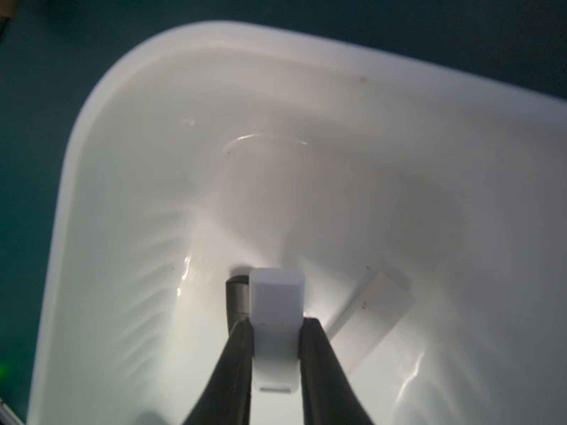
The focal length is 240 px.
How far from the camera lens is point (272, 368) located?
0.090 m

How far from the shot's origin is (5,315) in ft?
0.561

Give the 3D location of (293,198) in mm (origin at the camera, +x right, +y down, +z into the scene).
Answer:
(5, -7, 119)

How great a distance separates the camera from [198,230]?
12.3 centimetres

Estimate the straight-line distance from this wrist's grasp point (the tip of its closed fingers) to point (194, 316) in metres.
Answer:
0.064

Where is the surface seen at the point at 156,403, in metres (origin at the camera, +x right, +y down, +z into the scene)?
(-0.081, 0.113, 0.149)

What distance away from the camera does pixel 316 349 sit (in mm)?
77

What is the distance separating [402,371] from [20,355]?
0.271m

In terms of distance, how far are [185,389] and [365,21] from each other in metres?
0.213

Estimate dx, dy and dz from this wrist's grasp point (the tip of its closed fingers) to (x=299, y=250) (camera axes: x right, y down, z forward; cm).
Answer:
(1.4, -2.9, 2.8)

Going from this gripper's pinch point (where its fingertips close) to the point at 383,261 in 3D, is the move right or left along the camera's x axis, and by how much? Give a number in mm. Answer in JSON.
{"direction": "right", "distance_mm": 54}

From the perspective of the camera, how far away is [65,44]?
0.131 meters

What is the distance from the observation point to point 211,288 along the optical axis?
5.29 inches

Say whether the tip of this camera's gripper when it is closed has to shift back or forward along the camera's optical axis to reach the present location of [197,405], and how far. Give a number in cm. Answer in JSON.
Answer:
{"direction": "back", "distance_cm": 3.9}

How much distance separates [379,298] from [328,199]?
0.173ft

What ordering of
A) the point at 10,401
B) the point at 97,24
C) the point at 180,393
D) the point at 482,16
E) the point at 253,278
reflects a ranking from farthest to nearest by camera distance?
the point at 10,401 → the point at 180,393 → the point at 97,24 → the point at 482,16 → the point at 253,278

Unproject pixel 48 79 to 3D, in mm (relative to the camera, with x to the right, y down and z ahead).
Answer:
(-148, -78, 136)

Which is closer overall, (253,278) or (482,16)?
(253,278)

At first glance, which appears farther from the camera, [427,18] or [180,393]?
[180,393]

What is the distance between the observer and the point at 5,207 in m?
0.155

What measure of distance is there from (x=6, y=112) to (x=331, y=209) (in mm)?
219

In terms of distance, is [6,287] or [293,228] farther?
[6,287]

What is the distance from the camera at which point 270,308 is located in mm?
85

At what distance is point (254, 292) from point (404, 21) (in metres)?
0.124

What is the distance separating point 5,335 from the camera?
0.571 ft

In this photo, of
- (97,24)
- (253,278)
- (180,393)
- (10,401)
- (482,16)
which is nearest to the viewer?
(253,278)
